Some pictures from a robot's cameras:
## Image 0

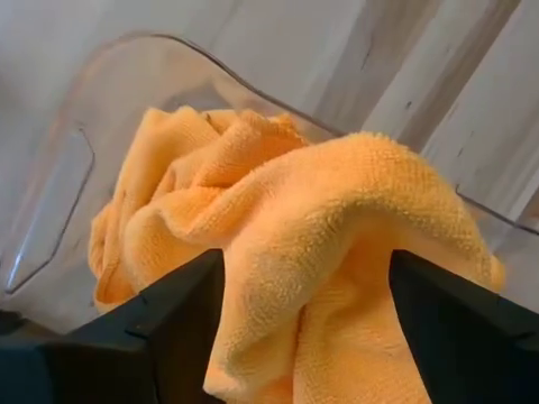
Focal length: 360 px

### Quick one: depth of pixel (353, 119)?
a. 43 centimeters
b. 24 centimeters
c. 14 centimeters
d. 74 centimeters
b

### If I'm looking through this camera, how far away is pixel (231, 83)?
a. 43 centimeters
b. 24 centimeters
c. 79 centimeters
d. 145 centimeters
b

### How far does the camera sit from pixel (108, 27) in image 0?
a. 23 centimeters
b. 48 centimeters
a

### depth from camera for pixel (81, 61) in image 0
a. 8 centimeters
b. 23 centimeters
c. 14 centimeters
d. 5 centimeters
b

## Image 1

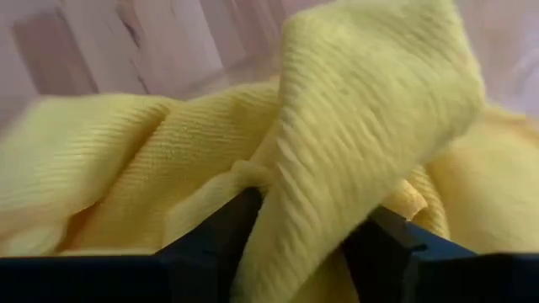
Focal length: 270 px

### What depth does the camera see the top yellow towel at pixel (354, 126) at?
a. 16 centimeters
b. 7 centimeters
b

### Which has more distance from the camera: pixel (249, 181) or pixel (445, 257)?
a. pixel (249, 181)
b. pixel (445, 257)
a

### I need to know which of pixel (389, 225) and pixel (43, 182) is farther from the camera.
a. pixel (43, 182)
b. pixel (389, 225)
a

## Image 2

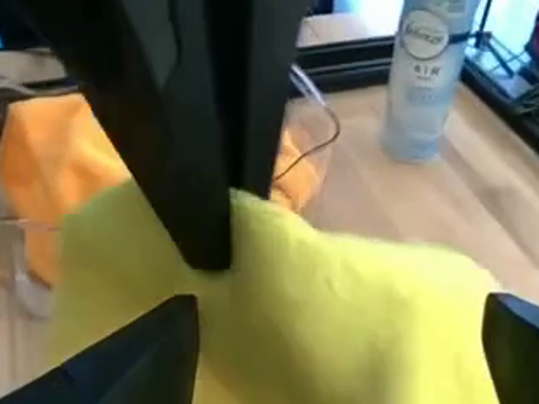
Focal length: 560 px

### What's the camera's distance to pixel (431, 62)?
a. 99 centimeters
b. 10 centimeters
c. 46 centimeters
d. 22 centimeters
c

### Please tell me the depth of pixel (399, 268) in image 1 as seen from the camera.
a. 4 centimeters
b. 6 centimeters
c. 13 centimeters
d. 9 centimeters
b

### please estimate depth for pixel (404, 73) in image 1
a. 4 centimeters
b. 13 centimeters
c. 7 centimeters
c

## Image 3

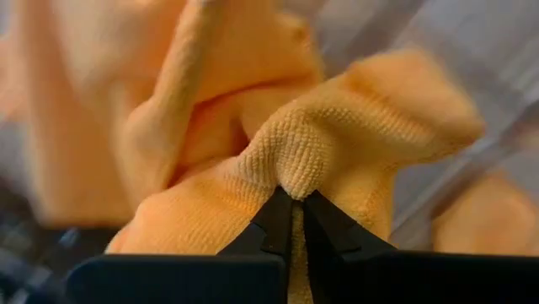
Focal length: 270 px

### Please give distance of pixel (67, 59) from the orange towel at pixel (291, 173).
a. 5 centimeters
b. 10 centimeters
b

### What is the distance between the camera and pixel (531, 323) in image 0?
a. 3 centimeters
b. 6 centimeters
b

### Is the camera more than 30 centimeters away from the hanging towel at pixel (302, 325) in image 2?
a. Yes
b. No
b

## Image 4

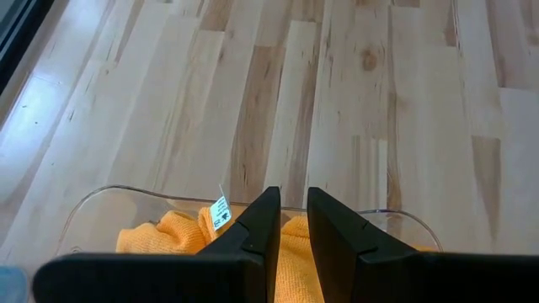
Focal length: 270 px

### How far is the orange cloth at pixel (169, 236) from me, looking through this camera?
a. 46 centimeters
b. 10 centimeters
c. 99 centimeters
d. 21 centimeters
d

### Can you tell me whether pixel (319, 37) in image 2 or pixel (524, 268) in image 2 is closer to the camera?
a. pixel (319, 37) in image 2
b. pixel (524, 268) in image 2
b

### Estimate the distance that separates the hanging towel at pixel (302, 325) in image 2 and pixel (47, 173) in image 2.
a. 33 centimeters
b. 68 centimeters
a

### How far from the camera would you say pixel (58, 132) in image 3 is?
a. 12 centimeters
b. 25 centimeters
a

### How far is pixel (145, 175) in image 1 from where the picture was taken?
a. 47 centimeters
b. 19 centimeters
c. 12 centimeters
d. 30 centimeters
c

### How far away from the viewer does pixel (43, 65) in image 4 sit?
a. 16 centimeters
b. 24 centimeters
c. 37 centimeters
c

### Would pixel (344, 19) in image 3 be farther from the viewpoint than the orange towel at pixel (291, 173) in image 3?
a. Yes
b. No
a

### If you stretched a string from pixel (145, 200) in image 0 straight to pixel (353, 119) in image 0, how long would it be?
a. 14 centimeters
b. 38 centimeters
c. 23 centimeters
a

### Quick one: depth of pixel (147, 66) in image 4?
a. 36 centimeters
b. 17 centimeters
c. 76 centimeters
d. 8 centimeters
a

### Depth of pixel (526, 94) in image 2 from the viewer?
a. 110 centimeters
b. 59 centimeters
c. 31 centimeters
b

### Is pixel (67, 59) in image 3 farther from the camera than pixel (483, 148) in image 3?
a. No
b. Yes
a

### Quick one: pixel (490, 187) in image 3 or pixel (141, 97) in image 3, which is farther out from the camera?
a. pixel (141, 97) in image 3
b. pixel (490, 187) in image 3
b

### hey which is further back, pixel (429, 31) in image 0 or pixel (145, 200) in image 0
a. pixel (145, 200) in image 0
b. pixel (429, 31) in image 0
b

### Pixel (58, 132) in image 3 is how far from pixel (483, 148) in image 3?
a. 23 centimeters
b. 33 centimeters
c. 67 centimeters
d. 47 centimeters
a

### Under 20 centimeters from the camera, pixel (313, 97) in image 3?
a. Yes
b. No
a

